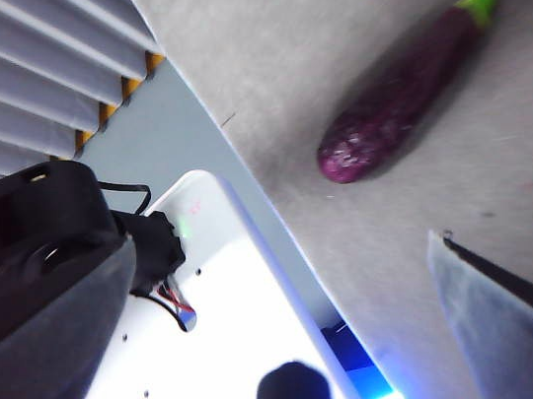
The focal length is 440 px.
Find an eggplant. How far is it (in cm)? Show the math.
Pixel: (398, 89)
Edge pixels: (324, 175), (495, 4)
Apparent size = sqrt((495 - 324)^2 + (175 - 4)^2) = 242 px
Actual size ≈ 16.3 cm
Distance = focal length * actual size / apparent size = 440 * 16.3 / 242 = 29.6 cm
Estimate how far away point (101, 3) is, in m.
1.265
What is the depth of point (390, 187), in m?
0.308
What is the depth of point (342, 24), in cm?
35.8
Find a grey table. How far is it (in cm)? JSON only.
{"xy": [289, 16], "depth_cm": 38.5}
